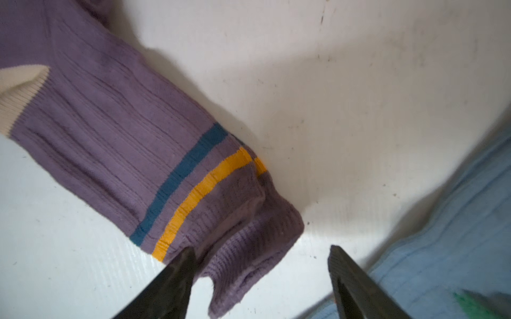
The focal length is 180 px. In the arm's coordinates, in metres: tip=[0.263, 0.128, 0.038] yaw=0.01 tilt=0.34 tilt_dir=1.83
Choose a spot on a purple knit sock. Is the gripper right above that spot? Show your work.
Purple knit sock: pixel (121, 137)
Where the gripper would land: (260, 244)
Gap right in the image ≈ -0.085 m
Gap up in the image ≈ 0.059 m
Image right, in the arm's axes = (cos(yaw), sin(yaw)) = (cos(0.01), sin(0.01)) = (1.000, 0.010)
Image up, in the arm's axes = (-sin(yaw), cos(yaw)) = (-0.010, 1.000)
Move = gap right · image right + gap up · image up = -0.085 · (1.000, 0.010) + 0.059 · (-0.010, 1.000) = (-0.086, 0.058) m
Goal = tip + move = (0.263, 0.128) + (-0.086, 0.058) = (0.177, 0.186) m
Length of the move = √((-0.086)² + 0.058²) = 0.104 m
Lined up (within 0.02 m)? 0.104 ≥ 0.02, so no
